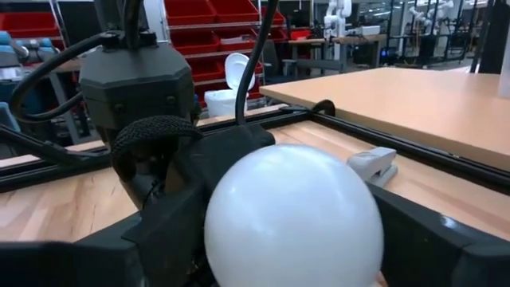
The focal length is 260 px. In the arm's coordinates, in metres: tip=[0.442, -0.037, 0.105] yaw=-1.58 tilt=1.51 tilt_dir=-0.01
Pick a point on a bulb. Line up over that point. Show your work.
Bulb: pixel (295, 226)
Going straight down, the gripper lands: below the image
Offset right in the image ≈ 0.000 m
Offset up in the image ≈ -0.038 m, after correcting for the viewing angle (in raw pixels, the point is above the landing spot)
Image right, in the arm's axes = (cos(yaw), sin(yaw)) = (cos(-1.58), sin(-1.58)) = (-0.009, -1.000)
Image up, in the arm's axes = (-sin(yaw), cos(yaw)) = (1.000, -0.009)
Move = offset right × image right + offset up × image up = 0.000 × (-0.009, -1.000) + (-0.038) × (1.000, -0.009) = (-0.038, 0.000) m
Target = tip + move = (0.442, -0.037) + (-0.038, 0.000) = (0.404, -0.037) m
Length of the move = √((-0.038)² + 0.000²) = 0.038 m
Lined up before the move (within 0.02 m)? 0.038 ≥ 0.02, so no
